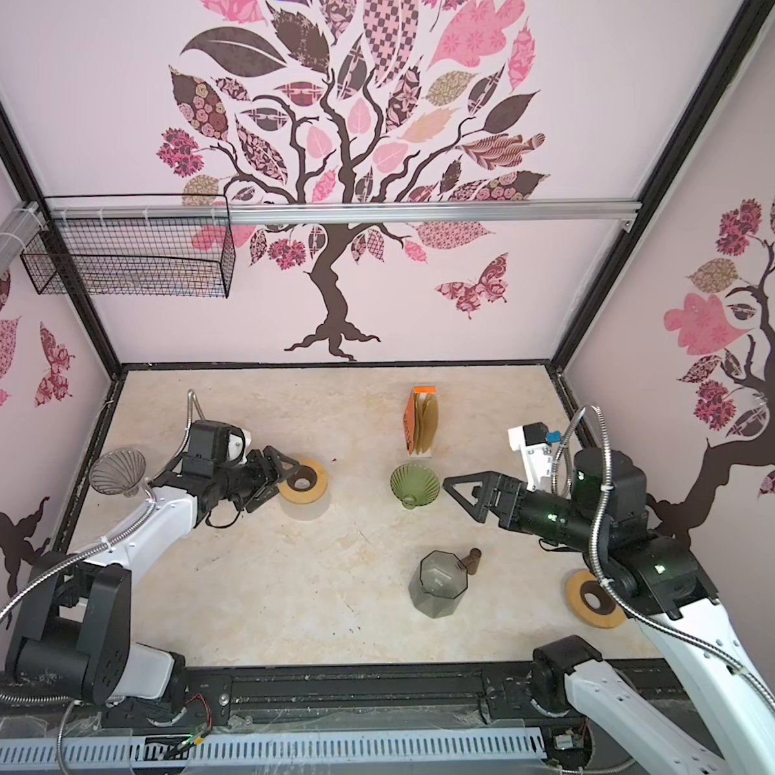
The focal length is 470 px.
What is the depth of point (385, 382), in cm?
120.5
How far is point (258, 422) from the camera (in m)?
1.120
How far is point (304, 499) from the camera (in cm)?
88.3
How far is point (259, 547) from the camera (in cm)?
92.0
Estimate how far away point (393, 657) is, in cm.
79.7
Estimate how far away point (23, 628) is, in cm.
43.6
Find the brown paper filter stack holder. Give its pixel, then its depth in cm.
(422, 408), 104.5 cm
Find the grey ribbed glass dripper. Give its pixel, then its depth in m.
(114, 473), 0.968 m
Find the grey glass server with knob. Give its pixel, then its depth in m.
(439, 582), 0.920 m
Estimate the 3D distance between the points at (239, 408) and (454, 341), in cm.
58.4
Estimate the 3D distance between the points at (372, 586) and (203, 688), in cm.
33.2
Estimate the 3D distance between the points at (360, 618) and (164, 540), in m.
0.434
